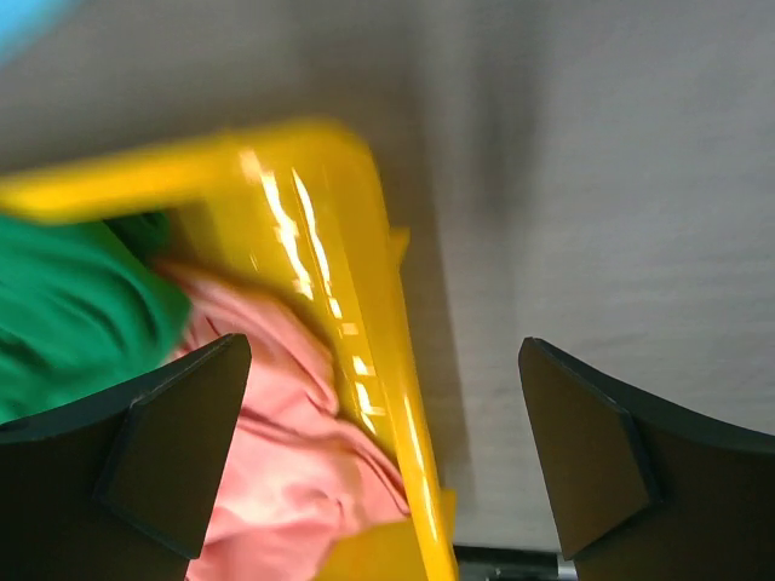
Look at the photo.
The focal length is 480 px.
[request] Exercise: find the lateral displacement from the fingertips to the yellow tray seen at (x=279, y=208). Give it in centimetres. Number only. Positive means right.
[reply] -4.6
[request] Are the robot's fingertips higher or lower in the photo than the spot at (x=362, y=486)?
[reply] higher
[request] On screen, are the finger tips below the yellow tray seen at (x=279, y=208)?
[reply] yes
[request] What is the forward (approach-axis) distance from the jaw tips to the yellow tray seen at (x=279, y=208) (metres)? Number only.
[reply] 0.078
